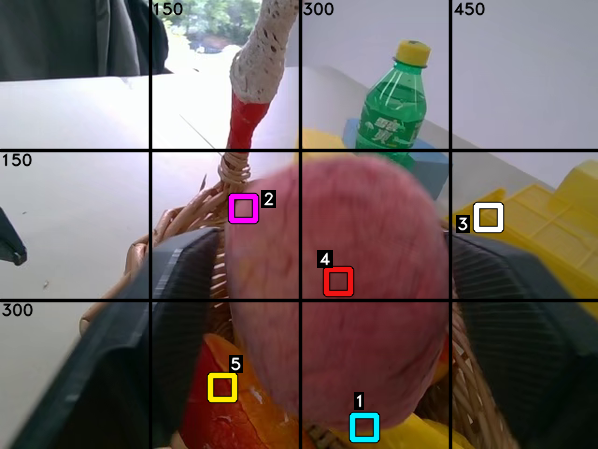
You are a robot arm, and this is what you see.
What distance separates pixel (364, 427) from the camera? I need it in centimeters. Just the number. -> 9.0
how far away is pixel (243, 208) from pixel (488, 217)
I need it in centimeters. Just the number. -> 26.0
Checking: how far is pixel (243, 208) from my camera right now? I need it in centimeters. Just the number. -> 9.9
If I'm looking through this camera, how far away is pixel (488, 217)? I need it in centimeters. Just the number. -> 29.5
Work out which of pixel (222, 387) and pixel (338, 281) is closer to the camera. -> pixel (338, 281)
